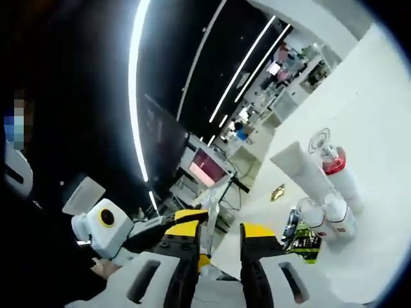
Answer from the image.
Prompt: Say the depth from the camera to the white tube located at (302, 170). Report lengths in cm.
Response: Around 16.6 centimeters.

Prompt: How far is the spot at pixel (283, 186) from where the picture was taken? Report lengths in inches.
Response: Looks like 17.4 inches.

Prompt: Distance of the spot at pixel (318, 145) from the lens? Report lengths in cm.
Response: Roughly 13.4 centimeters.

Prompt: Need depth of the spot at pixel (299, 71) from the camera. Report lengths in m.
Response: Around 2.155 meters.

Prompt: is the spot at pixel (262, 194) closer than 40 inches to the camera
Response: Yes.

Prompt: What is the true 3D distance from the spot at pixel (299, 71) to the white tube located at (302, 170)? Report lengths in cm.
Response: Straight line: 339.9 centimeters.

